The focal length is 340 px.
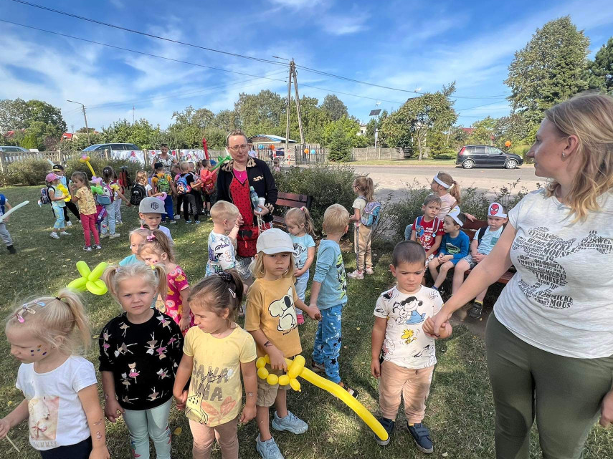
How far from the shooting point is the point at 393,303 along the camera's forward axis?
235cm

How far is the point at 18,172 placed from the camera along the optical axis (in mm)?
18346

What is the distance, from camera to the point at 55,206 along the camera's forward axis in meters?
8.59

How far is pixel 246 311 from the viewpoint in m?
2.29

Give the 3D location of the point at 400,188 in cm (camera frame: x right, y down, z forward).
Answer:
(394, -169, 1421)

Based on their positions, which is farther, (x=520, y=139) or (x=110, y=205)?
(x=520, y=139)

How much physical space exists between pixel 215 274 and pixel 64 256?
6.74 meters

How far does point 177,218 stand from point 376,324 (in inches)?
370

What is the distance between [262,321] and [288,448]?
1047 mm

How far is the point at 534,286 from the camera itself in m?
1.57

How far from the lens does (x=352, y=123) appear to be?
5829 cm

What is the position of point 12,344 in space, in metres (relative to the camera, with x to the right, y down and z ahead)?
(-1.39, 0.54, 1.56)

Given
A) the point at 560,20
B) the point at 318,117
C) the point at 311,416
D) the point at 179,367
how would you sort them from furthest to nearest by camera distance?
the point at 318,117, the point at 560,20, the point at 311,416, the point at 179,367

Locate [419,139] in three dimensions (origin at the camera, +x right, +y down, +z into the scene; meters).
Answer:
(13.66, -10.84, 41.12)

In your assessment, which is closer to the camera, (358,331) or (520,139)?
(358,331)

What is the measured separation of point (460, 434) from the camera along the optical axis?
8.60 feet

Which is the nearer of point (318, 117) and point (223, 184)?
point (223, 184)

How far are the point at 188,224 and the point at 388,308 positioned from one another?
332 inches

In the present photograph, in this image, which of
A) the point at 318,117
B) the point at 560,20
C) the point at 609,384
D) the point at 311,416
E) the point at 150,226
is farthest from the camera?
the point at 318,117

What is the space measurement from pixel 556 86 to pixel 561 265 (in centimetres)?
4698

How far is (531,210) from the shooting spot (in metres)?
1.64

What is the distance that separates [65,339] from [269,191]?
2961 millimetres

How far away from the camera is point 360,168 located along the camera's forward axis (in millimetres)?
28679
